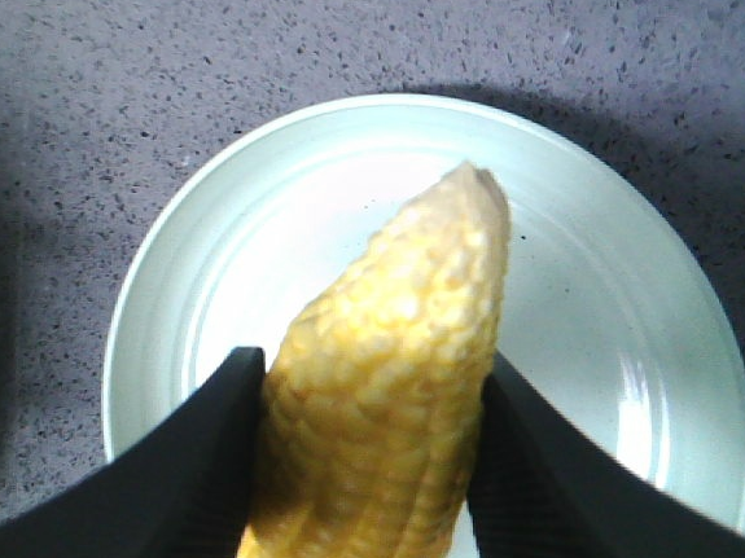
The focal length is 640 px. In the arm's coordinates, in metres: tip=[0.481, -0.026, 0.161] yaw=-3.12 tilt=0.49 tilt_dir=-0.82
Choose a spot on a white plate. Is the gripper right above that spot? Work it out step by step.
White plate: at (617, 329)
Where the gripper would land: (369, 394)
Gap right in the image ≈ 0.047 m
Gap up in the image ≈ 0.004 m
Image right, in the arm's axes = (cos(yaw), sin(yaw)) = (cos(-3.12), sin(-3.12)) = (-1.000, -0.022)
Image up, in the arm's axes = (-sin(yaw), cos(yaw)) = (0.022, -1.000)
Move = gap right × image right + gap up × image up = 0.047 × (-1.000, -0.022) + 0.004 × (0.022, -1.000) = (-0.047, -0.005) m
Goal = tip + move = (0.481, -0.026) + (-0.047, -0.005) = (0.434, -0.031) m
Distance to move = √((-0.047)² + (-0.005)²) = 0.047 m
Lined up (within 0.02 m)? 0.047 ≥ 0.02, so no
